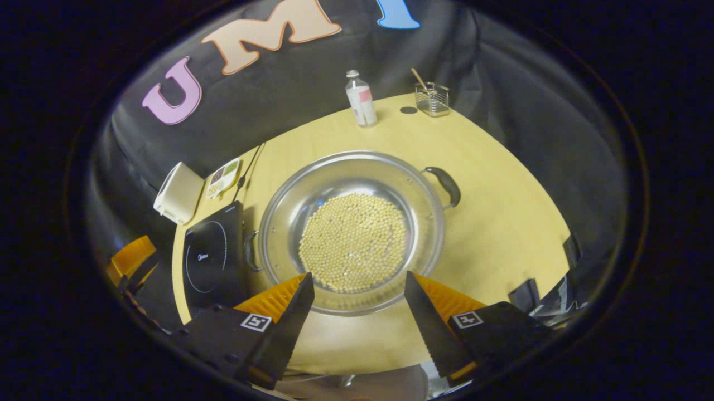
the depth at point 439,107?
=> About 40.0 centimetres.
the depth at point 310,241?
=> About 30.4 centimetres.
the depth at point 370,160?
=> About 28.0 centimetres.
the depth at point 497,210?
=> About 25.3 centimetres.
